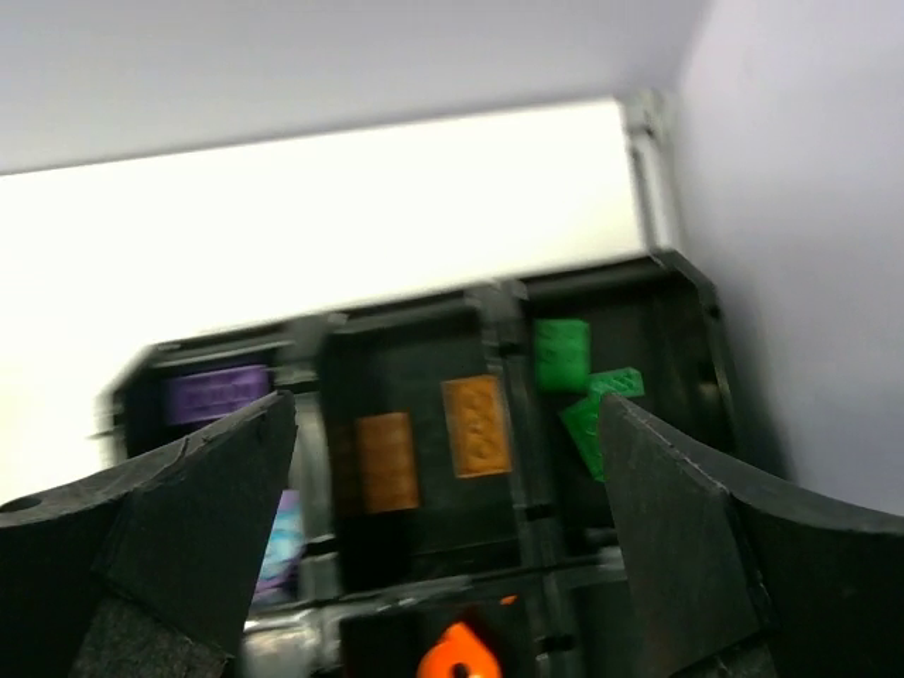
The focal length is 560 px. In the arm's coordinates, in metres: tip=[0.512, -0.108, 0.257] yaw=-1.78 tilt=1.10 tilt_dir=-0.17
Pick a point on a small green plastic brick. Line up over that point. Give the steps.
Small green plastic brick: at (560, 339)
Where the gripper would land: (488, 439)
Gap right in the picture ≈ 0.049 m
Gap up in the picture ≈ 0.064 m
Picture right, in the arm's axes = (cos(yaw), sin(yaw)) = (cos(-1.78), sin(-1.78)) = (-0.208, -0.978)
Picture up, in the arm's axes = (-sin(yaw), cos(yaw)) = (0.978, -0.208)
Move = gap right * picture right + gap up * picture up = 0.049 * (-0.208, -0.978) + 0.064 * (0.978, -0.208) = (0.052, -0.061) m
Goal = tip + move = (0.512, -0.108) + (0.052, -0.061) = (0.564, -0.169) m
Distance to move = sqrt(0.052^2 + (-0.061)^2) = 0.080 m
Lined up already (within 0.02 m)? 0.080 >= 0.02, so no
